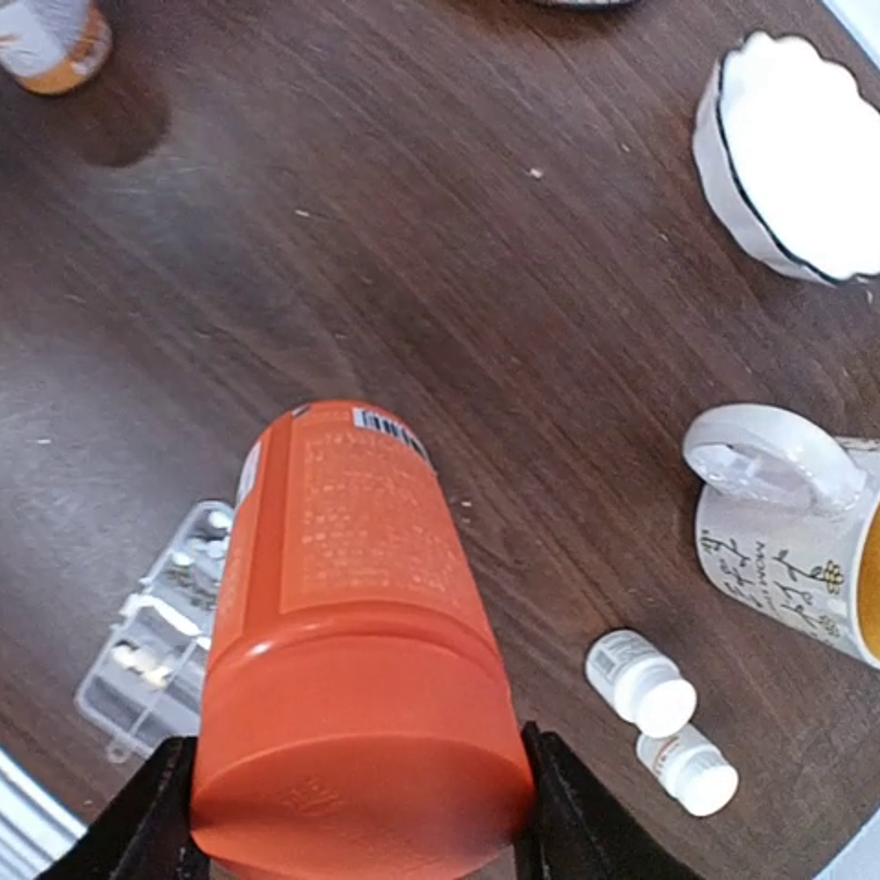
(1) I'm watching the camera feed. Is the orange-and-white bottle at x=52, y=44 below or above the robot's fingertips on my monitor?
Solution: Above.
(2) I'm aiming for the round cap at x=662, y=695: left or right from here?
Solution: Right.
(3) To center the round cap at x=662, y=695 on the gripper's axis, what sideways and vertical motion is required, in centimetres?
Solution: Right 13 centimetres, down 10 centimetres.
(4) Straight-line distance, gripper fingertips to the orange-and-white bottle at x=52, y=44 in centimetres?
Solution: ~30 centimetres.
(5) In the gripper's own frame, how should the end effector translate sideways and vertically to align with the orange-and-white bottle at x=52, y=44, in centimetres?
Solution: Left 14 centimetres, up 16 centimetres.
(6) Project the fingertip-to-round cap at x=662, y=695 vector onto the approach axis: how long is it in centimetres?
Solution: ~10 centimetres.
